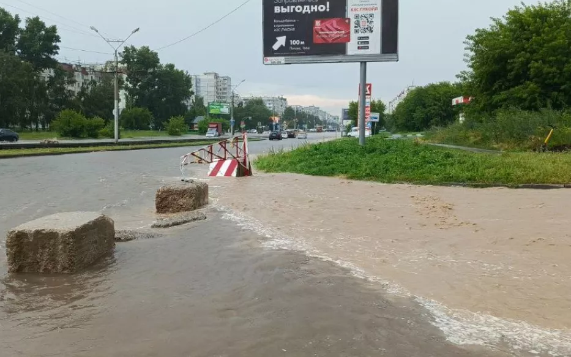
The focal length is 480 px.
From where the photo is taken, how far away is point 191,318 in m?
3.98

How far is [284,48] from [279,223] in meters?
15.3

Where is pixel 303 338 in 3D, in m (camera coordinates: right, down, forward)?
(0.13, 1.19, 3.58)

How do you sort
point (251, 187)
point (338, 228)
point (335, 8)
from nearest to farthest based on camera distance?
point (338, 228) → point (251, 187) → point (335, 8)

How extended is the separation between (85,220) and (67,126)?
173 ft

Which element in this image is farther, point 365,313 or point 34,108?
point 34,108

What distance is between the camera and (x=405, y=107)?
6334 centimetres

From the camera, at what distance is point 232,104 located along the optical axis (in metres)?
73.1

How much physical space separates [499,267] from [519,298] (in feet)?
3.43

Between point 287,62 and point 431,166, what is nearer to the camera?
point 431,166

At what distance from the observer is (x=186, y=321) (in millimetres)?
3909

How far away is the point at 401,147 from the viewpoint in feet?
63.5

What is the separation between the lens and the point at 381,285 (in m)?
4.89

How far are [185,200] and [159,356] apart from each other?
6.20m

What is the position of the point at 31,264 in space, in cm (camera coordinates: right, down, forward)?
(-275, 93, 522)

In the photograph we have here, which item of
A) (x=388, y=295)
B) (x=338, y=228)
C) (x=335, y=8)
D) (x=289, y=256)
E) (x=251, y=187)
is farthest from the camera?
(x=335, y=8)

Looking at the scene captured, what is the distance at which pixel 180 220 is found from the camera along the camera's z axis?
799 cm

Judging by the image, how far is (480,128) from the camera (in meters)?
25.4

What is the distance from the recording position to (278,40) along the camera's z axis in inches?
867

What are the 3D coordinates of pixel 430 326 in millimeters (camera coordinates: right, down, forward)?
(1149, 1173, 3823)

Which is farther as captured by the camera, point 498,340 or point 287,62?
point 287,62

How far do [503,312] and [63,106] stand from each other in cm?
8220

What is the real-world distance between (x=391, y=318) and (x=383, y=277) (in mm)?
1170
